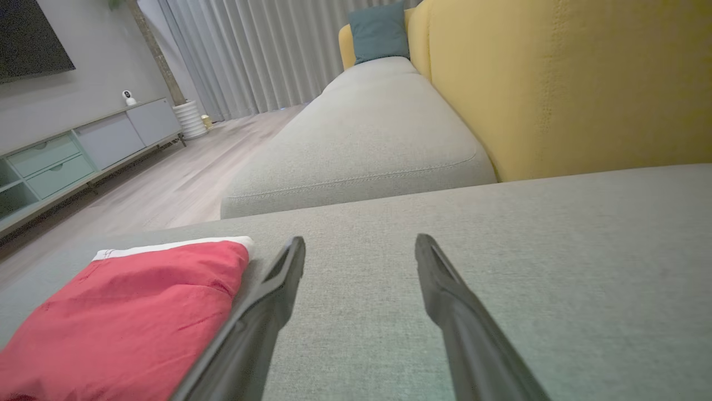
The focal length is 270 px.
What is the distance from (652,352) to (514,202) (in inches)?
6.41

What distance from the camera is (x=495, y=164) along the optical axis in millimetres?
514

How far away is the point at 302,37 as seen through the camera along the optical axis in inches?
123.22

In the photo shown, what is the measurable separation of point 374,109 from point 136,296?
2.209ft

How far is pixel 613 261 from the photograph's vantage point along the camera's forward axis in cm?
17.9

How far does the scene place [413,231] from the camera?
25.3cm

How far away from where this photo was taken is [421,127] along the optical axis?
572 mm

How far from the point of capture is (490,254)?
0.206 meters

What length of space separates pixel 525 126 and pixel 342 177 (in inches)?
11.91

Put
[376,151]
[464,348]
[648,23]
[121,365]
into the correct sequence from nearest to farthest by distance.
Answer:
[464,348]
[121,365]
[648,23]
[376,151]

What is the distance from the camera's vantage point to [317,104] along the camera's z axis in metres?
1.054

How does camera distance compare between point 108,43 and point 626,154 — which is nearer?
point 626,154

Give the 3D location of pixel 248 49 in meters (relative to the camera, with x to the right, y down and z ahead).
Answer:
(-1.281, -2.064, 3.221)

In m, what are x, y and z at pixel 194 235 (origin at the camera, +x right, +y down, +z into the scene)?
(-0.212, 0.016, 0.356)

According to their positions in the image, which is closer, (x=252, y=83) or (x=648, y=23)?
(x=648, y=23)

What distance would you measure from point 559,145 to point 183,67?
4.204m

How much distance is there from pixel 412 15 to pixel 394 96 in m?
1.642

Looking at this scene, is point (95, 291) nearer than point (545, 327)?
No

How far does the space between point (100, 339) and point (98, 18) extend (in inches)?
142.46

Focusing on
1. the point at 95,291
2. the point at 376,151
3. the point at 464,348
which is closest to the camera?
the point at 464,348

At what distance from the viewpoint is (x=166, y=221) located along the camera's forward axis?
134.2 centimetres

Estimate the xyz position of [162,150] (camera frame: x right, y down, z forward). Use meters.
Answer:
(-2.132, -0.800, 2.965)

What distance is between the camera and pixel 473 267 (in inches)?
7.81
